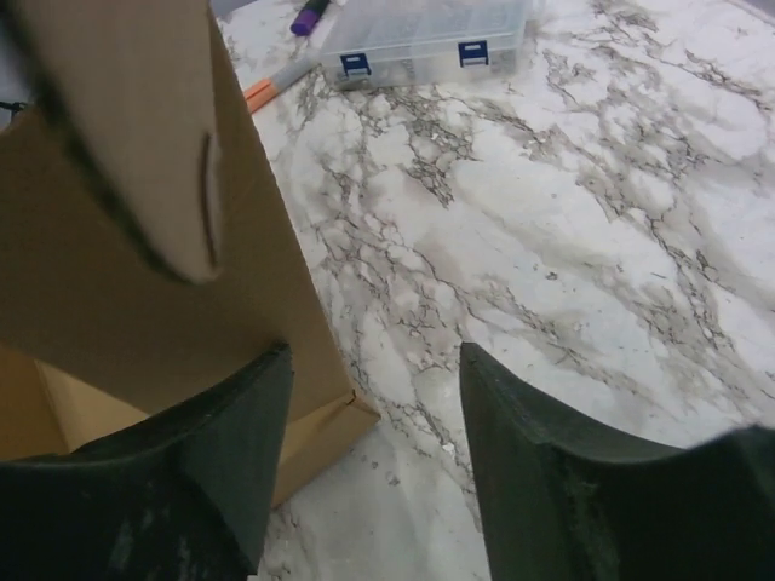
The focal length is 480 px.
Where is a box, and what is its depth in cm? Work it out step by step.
Location: (383, 42)
Opposite edges: (323, 44), (520, 44)
Size in pixels = 520 − 323 = 197 px
Physical size ≈ 19.6 cm
Distance from the camera = focal length × physical size / size in pixels = 480 × 19.6 / 197 = 47.8 cm
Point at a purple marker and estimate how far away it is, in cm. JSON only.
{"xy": [303, 27], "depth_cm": 59.6}
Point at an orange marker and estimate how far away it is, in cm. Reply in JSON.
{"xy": [270, 87], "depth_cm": 52.8}
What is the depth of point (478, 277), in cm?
33.4
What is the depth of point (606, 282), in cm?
30.8
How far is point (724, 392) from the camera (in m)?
0.254
